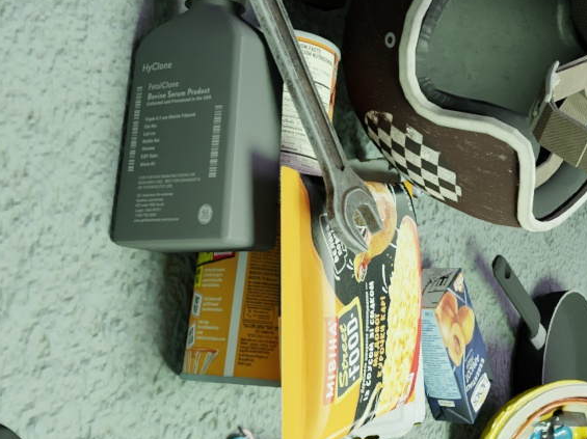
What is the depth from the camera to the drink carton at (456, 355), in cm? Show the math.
Edge pixels: (457, 268), (456, 423)
Physical size across the line of sight: about 13.8 cm
Size in pixels = sqrt((457 - 456)^2 + (423 - 268)^2) = 155 px
Focal length: about 950 px
Distance = focal length * physical size / size in pixels = 950 * 13.8 / 155 = 84.6 cm
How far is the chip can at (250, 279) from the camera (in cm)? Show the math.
Edge pixels: (298, 29), (227, 384)
Physical size across the line of sight: about 22.7 cm
Size in pixels = sqrt((298 - 227)^2 + (384 - 29)^2) = 362 px
Distance = focal length * physical size / size in pixels = 950 * 22.7 / 362 = 59.6 cm
